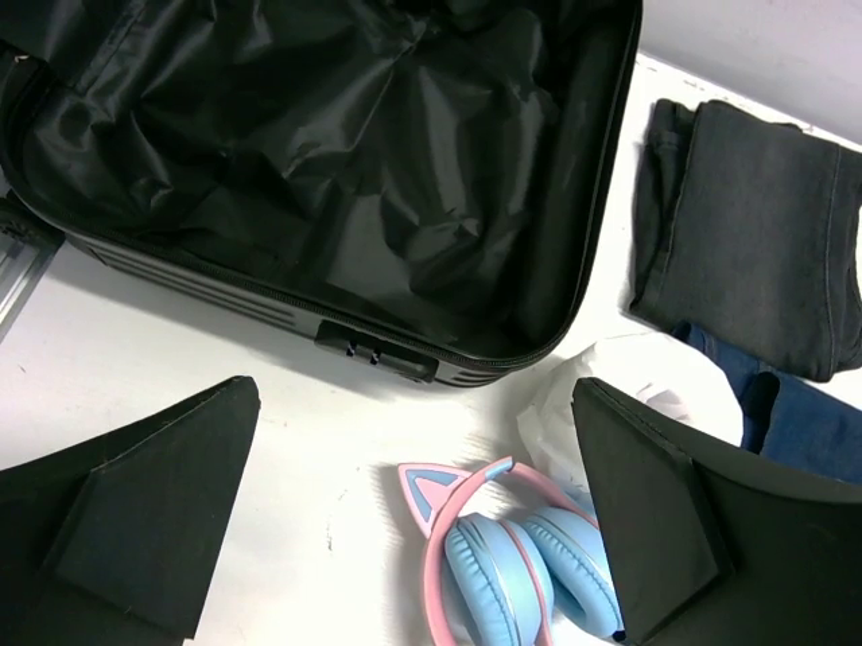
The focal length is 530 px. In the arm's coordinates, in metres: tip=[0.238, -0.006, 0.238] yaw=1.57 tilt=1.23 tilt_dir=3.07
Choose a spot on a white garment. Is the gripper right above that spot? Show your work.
White garment: at (651, 366)
Going straight down, the gripper lands at: (361, 464)
Offset right in the image ≈ 0.185 m
Offset up in the image ≈ 0.058 m
Image right, in the arm's axes = (cos(yaw), sin(yaw)) = (cos(1.57), sin(1.57)) = (0.001, 1.000)
Image up, in the arm's axes = (-sin(yaw), cos(yaw)) = (-1.000, 0.001)
Move = offset right * image right + offset up * image up = 0.185 * (0.001, 1.000) + 0.058 * (-1.000, 0.001) = (-0.058, 0.185) m
New position = tip + move = (0.238, -0.006) + (-0.058, 0.185) = (0.180, 0.179) m
Length of the move = sqrt((-0.058)^2 + 0.185^2) = 0.194 m
Lined up (within 0.02 m)? 0.194 >= 0.02, so no
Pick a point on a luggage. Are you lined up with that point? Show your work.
Luggage: at (372, 175)
Going straight down, the gripper lands at: (361, 464)
Offset right in the image ≈ -0.003 m
Offset up in the image ≈ 0.224 m
Image right, in the arm's axes = (cos(yaw), sin(yaw)) = (cos(1.57), sin(1.57)) = (0.001, 1.000)
Image up, in the arm's axes = (-sin(yaw), cos(yaw)) = (-1.000, 0.001)
Move = offset right * image right + offset up * image up = -0.003 * (0.001, 1.000) + 0.224 * (-1.000, 0.001) = (-0.224, -0.003) m
New position = tip + move = (0.238, -0.006) + (-0.224, -0.003) = (0.014, -0.009) m
Length of the move = sqrt((-0.224)^2 + (-0.003)^2) = 0.224 m
Lined up (within 0.02 m)? 0.224 >= 0.02, so no
